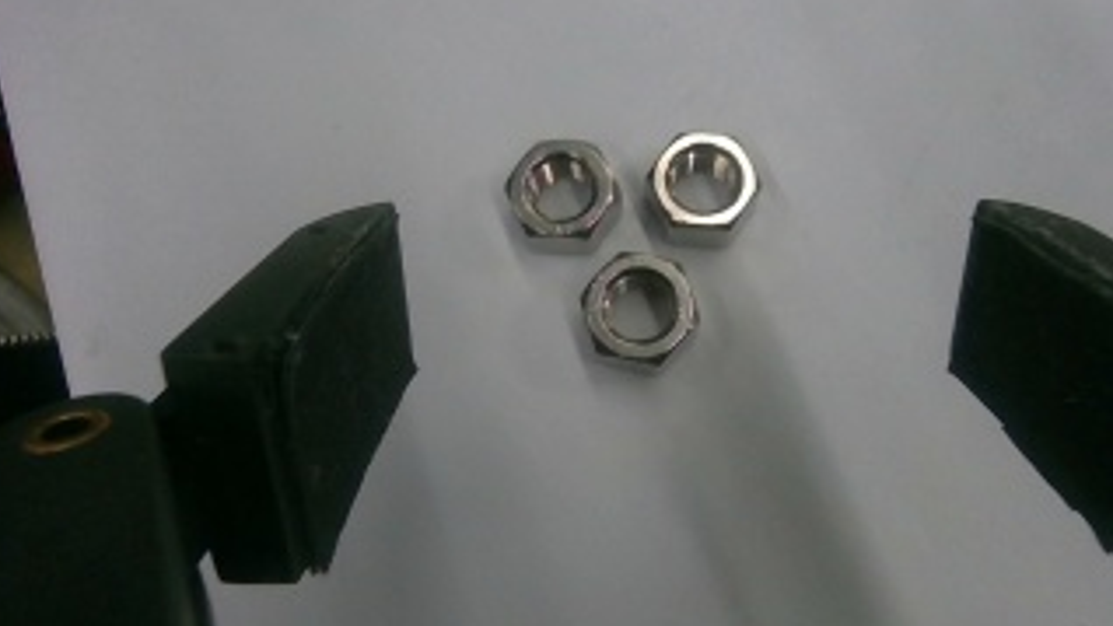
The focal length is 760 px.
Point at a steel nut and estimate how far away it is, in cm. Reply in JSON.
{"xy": [705, 176], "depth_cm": 16.2}
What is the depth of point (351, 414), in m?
0.083
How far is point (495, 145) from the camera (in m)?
0.166
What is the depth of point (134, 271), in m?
0.161
